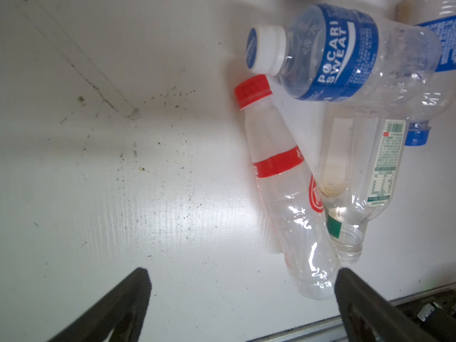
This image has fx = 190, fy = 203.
Measuring in pixels up from the bottom edge of the photo, is the bottle at <286, 183> at a lesser height than the red cap at <254, 89>?
(a) no
(b) yes
(b) yes

If you convert top-origin pixel y to y-up coordinates using y' = height - y, which has the larger y', the bottle at <286, 183> or the red cap at <254, 89>?
(a) the red cap
(b) the bottle
(a) the red cap

